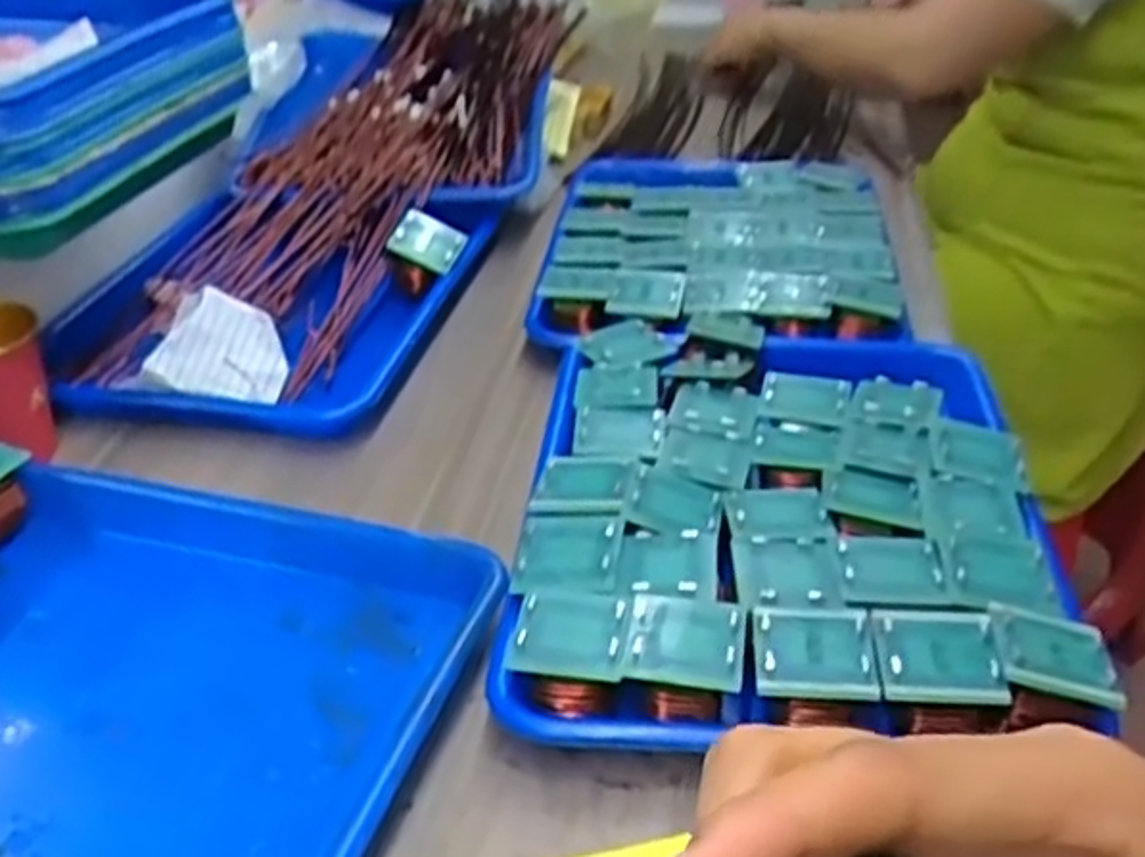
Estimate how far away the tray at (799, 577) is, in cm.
56.7
